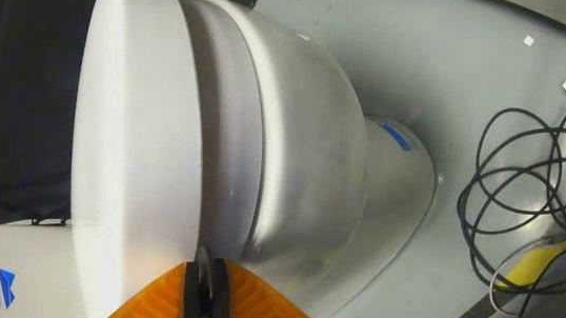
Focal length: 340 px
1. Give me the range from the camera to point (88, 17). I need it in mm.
Close to 832mm.
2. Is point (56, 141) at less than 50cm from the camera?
no
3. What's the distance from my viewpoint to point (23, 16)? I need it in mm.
That's 684mm.
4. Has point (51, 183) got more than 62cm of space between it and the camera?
yes
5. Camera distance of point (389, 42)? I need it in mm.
575mm, roughly.
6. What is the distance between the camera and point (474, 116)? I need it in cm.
Estimated at 43.1cm.
